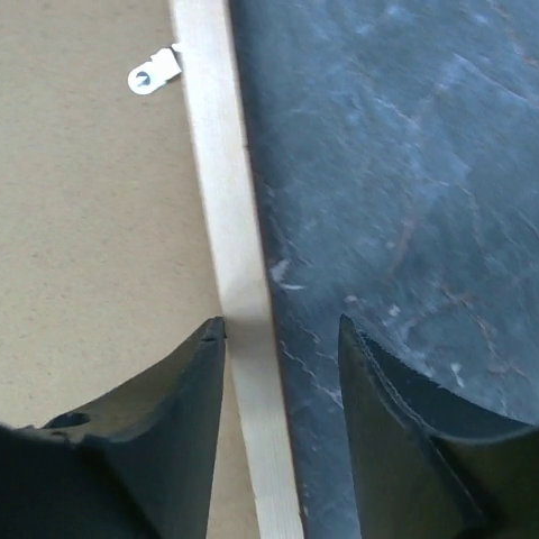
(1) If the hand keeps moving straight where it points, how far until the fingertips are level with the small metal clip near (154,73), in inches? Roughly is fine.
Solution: 2 in
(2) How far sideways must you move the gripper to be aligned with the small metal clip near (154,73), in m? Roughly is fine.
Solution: Left: 0.04 m
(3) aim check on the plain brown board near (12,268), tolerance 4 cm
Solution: No
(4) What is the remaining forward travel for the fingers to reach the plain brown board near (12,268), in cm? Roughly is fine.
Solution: 2 cm
